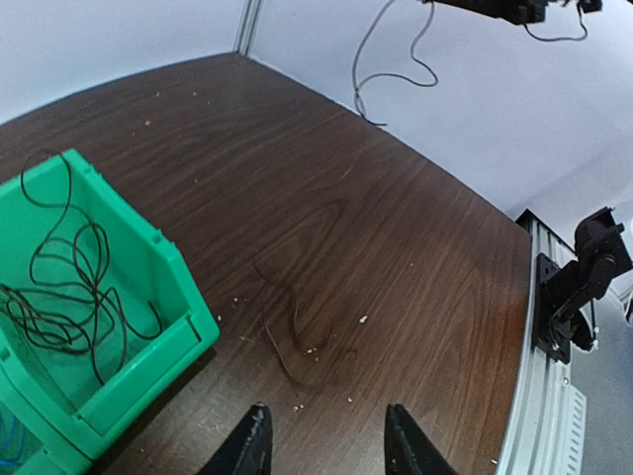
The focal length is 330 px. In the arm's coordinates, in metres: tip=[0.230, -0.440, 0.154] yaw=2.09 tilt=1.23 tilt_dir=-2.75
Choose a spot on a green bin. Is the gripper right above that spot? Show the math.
Green bin: at (91, 413)
Where the gripper would land: (262, 466)
Offset right in the picture ≈ -0.104 m
Offset up in the picture ≈ 0.002 m
Picture right, in the arm's axes = (cos(yaw), sin(yaw)) = (cos(2.09), sin(2.09)) = (-0.496, 0.868)
Picture up, in the arm's axes = (-sin(yaw), cos(yaw)) = (-0.868, -0.496)
Move = offset right * picture right + offset up * picture up = -0.104 * (-0.496, 0.868) + 0.002 * (-0.868, -0.496) = (0.050, -0.091) m
Target = tip + move = (0.230, -0.440) + (0.050, -0.091) = (0.280, -0.531) m
Distance to move = sqrt(0.050^2 + (-0.091)^2) = 0.104 m
Lined up (within 0.02 m)? 0.104 >= 0.02, so no
